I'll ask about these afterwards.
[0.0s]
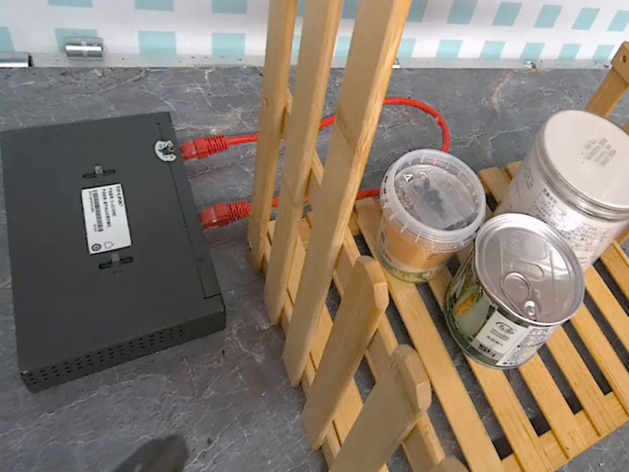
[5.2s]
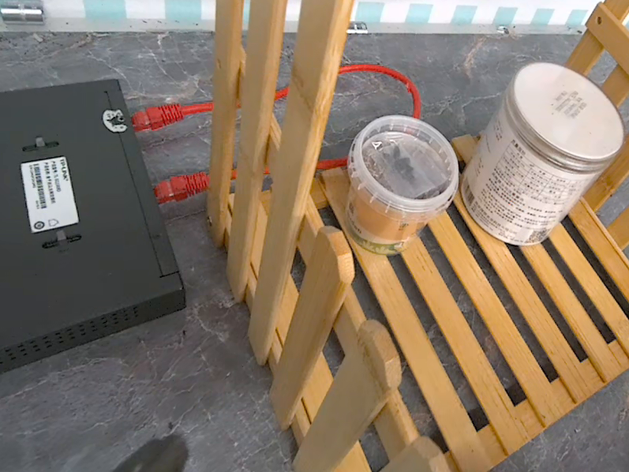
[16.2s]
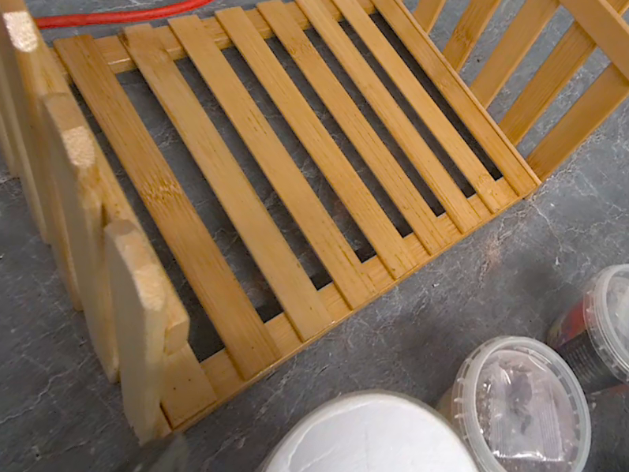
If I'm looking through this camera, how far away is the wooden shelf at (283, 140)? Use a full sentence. Along the camera's viewing axis, the wooden shelf at (283, 140) is 35.6 cm out.
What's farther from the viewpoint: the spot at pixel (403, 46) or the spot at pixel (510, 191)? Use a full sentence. Checking the spot at pixel (403, 46) against the spot at pixel (510, 191), the farther from the camera turns out to be the spot at pixel (403, 46).
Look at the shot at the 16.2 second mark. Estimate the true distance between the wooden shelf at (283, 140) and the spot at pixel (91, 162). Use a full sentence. The wooden shelf at (283, 140) and the spot at pixel (91, 162) sit about 22.6 cm from each other.
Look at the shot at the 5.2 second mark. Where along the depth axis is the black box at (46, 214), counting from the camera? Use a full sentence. The distance between the lens and the black box at (46, 214) is 33.3 cm.
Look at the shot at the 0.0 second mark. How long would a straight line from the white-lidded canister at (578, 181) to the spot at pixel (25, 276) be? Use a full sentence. Measured point to point, the white-lidded canister at (578, 181) and the spot at pixel (25, 276) are 32.4 cm apart.
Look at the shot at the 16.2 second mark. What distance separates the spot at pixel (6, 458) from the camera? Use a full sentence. Along the camera's viewing axis, the spot at pixel (6, 458) is 25.6 cm out.
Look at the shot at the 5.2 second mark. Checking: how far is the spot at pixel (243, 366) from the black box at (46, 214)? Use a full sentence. A string stretched from the spot at pixel (243, 366) to the black box at (46, 214) would measure 13.4 cm.
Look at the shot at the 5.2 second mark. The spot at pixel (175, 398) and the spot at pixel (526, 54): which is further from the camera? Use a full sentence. Of the pair the spot at pixel (175, 398) and the spot at pixel (526, 54), the one farther out is the spot at pixel (526, 54).
